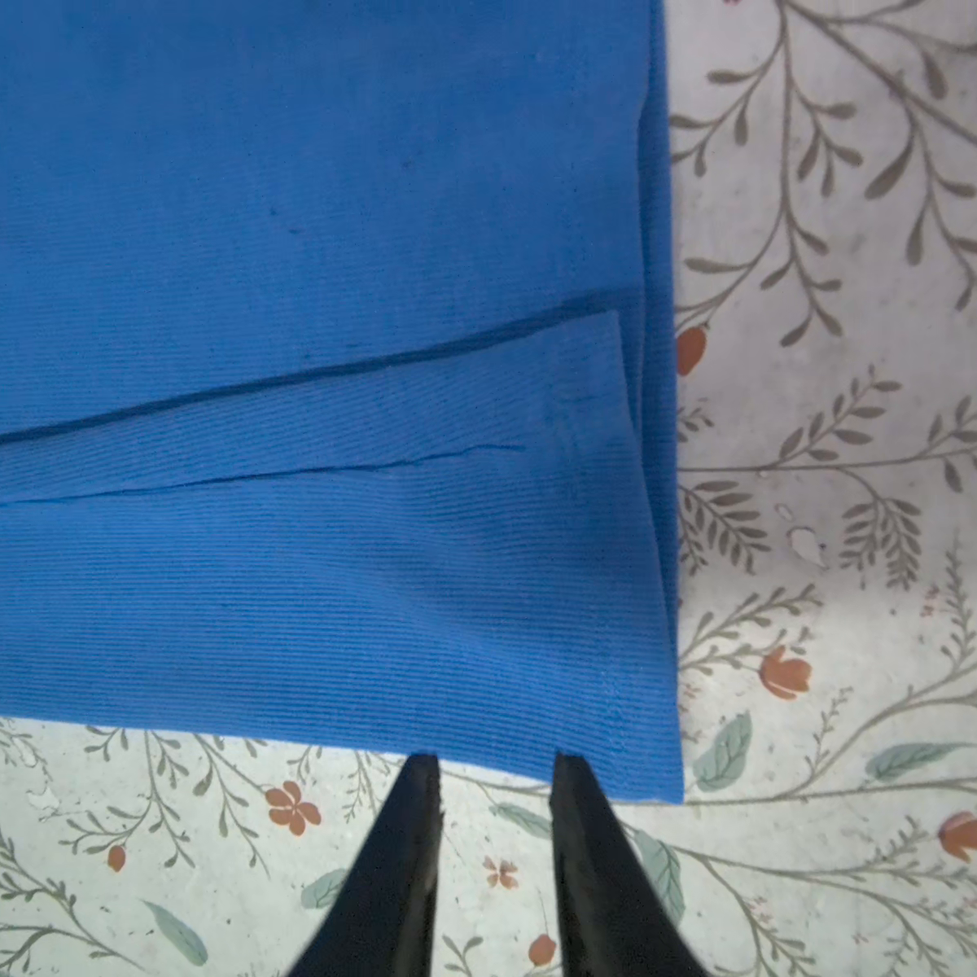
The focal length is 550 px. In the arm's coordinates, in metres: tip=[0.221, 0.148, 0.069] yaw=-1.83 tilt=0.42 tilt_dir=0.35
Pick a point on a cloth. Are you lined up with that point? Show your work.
Cloth: pixel (201, 343)
Going straight down, the gripper lands at: (533, 674)
Error right in the image ≈ -0.088 m
Error up in the image ≈ 0.076 m
Image right, in the arm's axes = (cos(yaw), sin(yaw)) = (cos(-1.83), sin(-1.83)) = (-0.256, -0.967)
Image up, in the arm's axes = (-sin(yaw), cos(yaw)) = (0.967, -0.256)
Move = error right × image right + error up × image up = -0.088 × (-0.256, -0.967) + 0.076 × (0.967, -0.256) = (0.096, 0.066) m
Goal = tip + move = (0.221, 0.148) + (0.096, 0.066) = (0.317, 0.214) m
Distance to move = √(0.096² + 0.066²) = 0.116 m
Lined up (within 0.02 m)? 0.116 ≥ 0.02, so no
